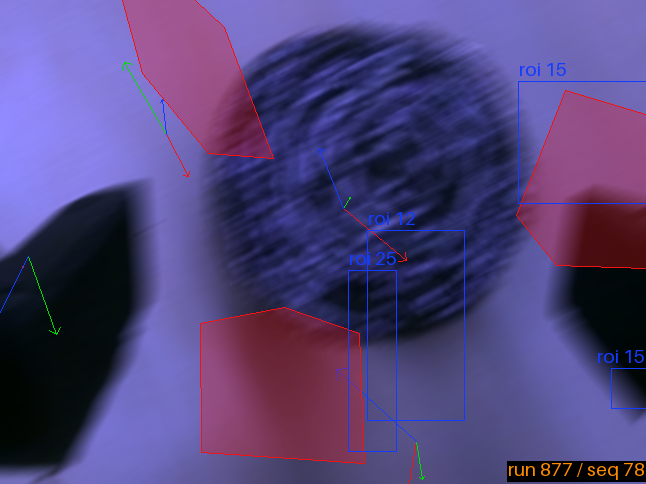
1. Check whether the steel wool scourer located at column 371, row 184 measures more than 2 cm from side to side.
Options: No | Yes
Yes
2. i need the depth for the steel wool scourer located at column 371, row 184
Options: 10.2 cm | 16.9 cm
10.2 cm
